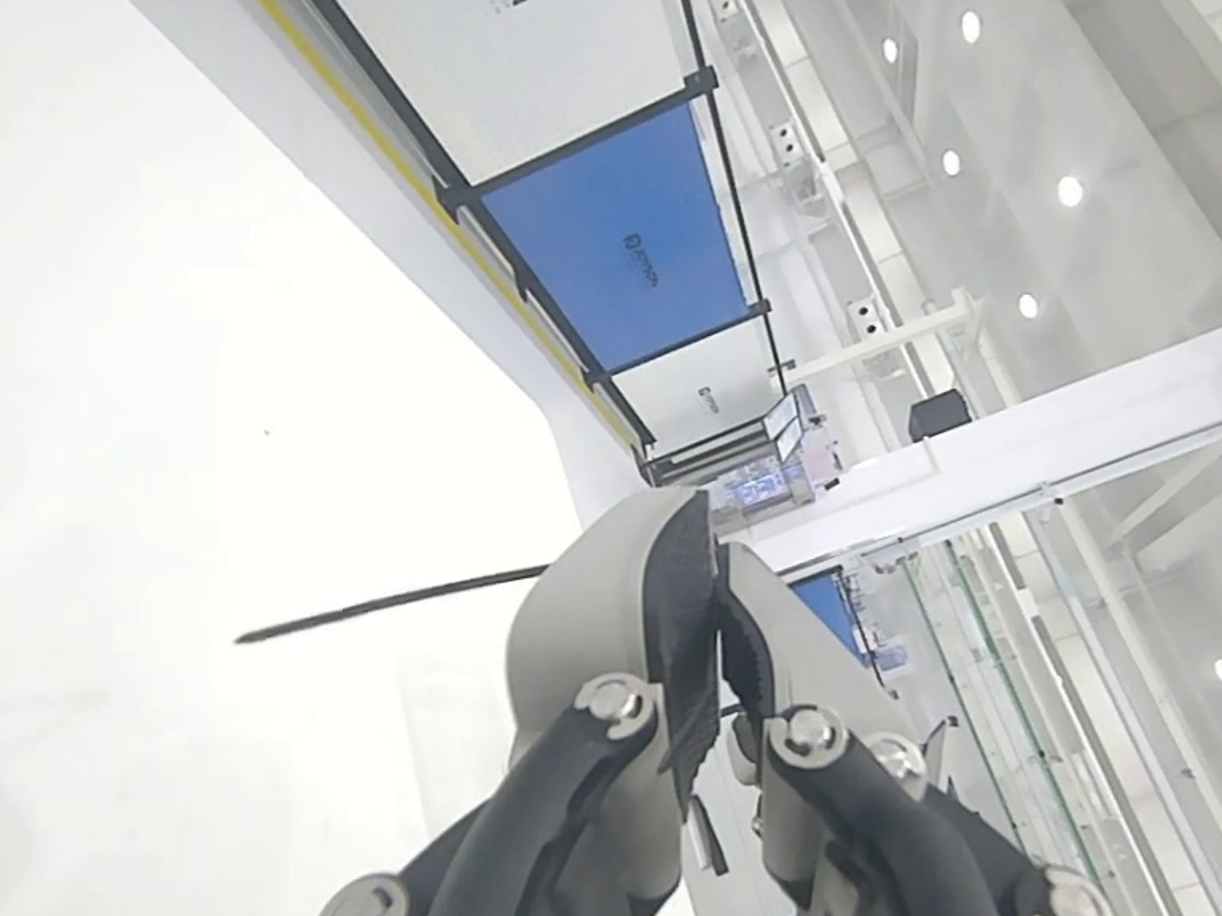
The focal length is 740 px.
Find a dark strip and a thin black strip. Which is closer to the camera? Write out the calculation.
Dark strip: at (311, 622), depth ≈ 32.5 cm
Thin black strip: at (693, 85), depth ≈ 220.4 cm
Depths: 32.5 < 220.4
Closer: dark strip
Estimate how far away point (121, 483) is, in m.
0.256
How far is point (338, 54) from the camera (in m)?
1.995
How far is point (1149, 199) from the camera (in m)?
3.156
